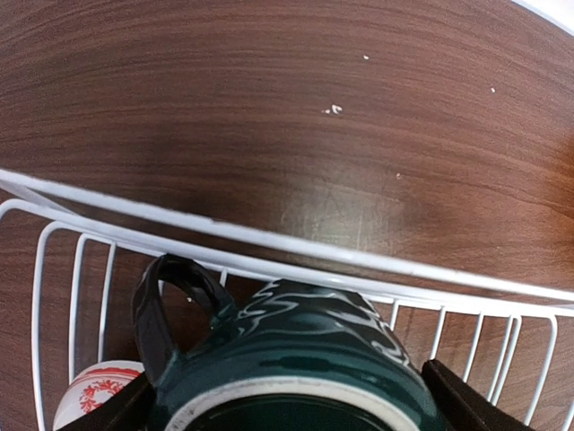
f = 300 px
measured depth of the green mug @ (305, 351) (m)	0.060
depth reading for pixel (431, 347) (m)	0.174
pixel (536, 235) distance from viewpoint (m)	0.188
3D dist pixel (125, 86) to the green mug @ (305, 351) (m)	0.193
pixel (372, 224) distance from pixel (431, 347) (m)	0.092
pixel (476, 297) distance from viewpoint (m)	0.179
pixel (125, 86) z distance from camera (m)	0.163
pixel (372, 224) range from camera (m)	0.174
